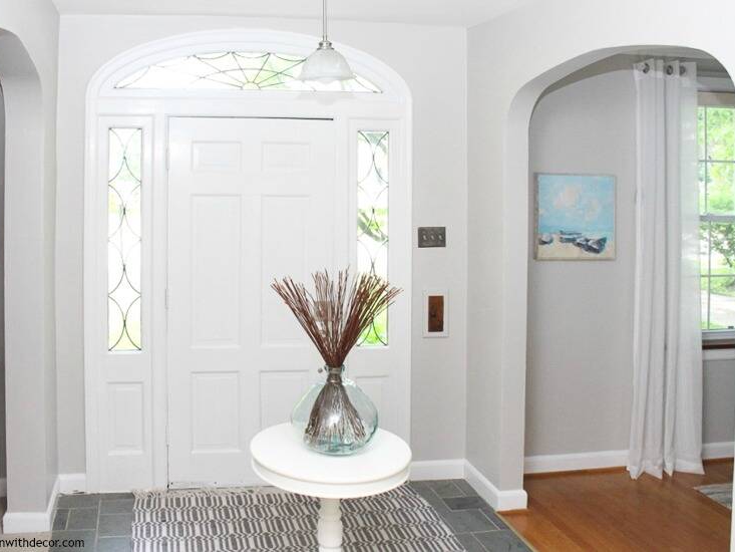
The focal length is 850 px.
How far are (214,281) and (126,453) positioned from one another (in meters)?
1.02

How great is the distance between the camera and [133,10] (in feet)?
14.1

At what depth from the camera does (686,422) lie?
4.84 meters

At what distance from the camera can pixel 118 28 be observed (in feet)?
14.4

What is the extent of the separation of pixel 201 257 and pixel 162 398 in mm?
780

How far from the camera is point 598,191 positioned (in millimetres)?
4809

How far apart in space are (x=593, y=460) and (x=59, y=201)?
330cm

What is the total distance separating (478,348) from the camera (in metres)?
4.58

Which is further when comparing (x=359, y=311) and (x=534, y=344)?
(x=534, y=344)

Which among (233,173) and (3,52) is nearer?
(3,52)

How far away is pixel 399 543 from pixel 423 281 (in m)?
1.47

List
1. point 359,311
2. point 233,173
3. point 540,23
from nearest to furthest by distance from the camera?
1. point 359,311
2. point 540,23
3. point 233,173

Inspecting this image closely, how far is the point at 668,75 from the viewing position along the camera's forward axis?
4.76 meters

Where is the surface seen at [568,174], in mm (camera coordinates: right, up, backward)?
(1133, 575, -4778)

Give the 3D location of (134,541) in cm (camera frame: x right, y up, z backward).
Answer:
(-106, -121, -389)

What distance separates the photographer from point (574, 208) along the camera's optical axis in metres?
4.79

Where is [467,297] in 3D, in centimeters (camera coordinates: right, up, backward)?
(56, -12, -474)

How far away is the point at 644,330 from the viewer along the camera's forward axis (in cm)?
473

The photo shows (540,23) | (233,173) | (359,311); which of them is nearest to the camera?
(359,311)

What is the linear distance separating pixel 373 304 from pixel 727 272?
9.74ft

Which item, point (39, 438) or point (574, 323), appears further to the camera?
point (574, 323)

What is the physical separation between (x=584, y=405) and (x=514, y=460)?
0.83 metres

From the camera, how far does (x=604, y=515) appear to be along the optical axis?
423 cm
